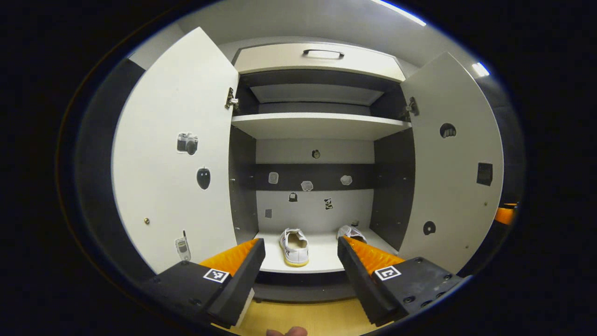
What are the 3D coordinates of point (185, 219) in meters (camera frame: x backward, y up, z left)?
(-0.164, -0.085, 0.168)

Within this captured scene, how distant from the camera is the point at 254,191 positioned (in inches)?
21.87

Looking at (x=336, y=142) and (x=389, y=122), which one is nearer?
(x=389, y=122)

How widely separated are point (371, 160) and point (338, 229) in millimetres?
342

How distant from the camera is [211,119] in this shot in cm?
23.8

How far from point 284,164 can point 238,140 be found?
0.710ft

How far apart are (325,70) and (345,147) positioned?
339 millimetres

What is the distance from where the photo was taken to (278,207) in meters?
0.571

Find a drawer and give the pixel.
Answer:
[322, 56]

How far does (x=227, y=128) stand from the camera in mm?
305

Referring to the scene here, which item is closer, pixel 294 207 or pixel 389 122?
pixel 389 122

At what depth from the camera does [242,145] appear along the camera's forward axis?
43.8 cm

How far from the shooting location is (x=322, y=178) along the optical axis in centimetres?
56.7

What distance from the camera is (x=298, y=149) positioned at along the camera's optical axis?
0.565 meters

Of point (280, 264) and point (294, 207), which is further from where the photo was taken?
point (294, 207)

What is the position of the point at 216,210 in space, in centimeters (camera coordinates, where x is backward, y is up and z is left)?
(-25.7, -9.3, 16.2)

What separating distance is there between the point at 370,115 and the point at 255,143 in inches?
19.96

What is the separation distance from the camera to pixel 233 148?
374mm
